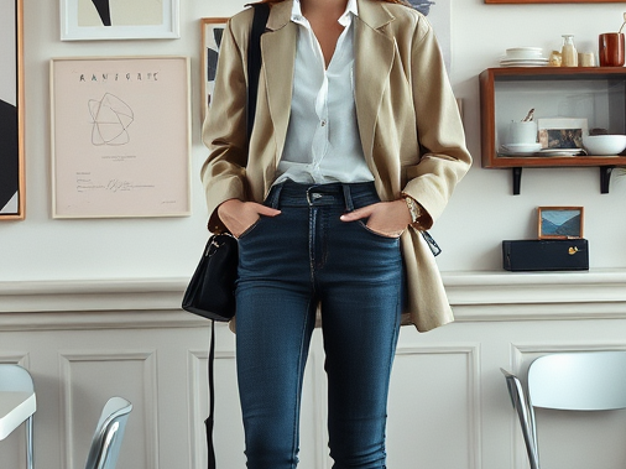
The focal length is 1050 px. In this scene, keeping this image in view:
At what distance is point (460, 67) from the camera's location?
310 centimetres

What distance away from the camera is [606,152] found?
2964 mm

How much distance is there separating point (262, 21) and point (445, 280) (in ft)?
3.13

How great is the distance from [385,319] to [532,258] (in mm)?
965

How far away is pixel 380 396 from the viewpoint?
7.12ft

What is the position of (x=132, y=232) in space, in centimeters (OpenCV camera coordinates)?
(-52, -1, 306)

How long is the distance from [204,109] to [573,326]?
1.22 meters

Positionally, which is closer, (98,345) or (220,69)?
(220,69)

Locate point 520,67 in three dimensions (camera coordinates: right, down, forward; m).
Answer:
(0.58, -0.47, 2.96)

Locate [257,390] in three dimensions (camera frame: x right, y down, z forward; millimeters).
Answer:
(-113, 319, 2136)

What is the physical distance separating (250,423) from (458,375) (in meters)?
0.95

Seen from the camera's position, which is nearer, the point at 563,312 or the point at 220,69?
the point at 220,69

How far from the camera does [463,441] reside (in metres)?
2.93

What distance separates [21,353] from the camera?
2.92 metres

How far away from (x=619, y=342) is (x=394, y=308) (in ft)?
3.44

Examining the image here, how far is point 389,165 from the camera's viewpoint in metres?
2.18

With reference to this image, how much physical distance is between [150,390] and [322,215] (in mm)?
1021

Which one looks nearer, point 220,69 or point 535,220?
point 220,69

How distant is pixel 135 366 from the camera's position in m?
2.92

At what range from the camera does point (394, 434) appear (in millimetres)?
2914

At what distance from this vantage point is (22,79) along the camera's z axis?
3036mm
